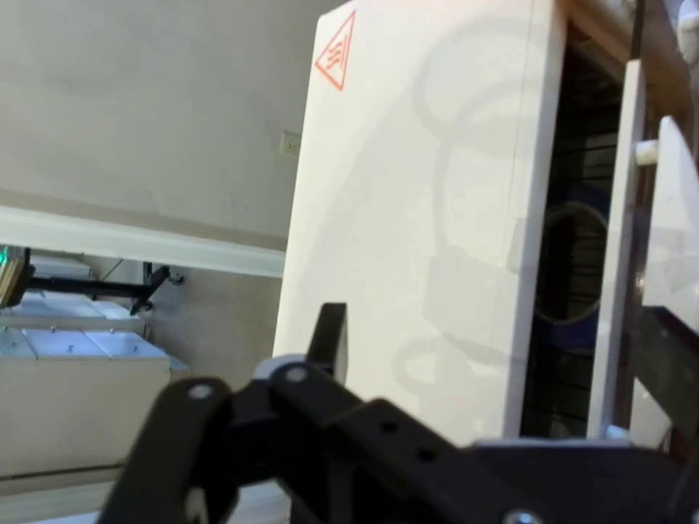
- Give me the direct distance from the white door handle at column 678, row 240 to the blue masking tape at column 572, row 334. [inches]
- 5.7 in
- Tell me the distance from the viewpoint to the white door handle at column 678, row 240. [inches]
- 7.7 in
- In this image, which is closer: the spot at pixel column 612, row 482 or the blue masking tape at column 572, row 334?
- The spot at pixel column 612, row 482
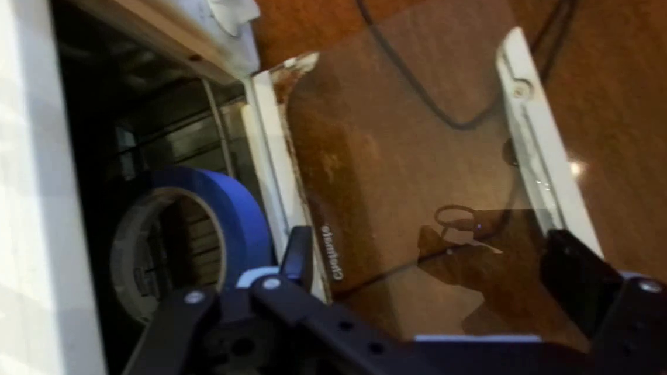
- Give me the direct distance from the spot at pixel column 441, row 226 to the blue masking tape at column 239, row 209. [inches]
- 5.4 in
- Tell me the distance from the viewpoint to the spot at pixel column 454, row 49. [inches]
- 11.9 in
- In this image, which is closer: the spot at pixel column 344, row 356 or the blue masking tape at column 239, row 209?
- The spot at pixel column 344, row 356
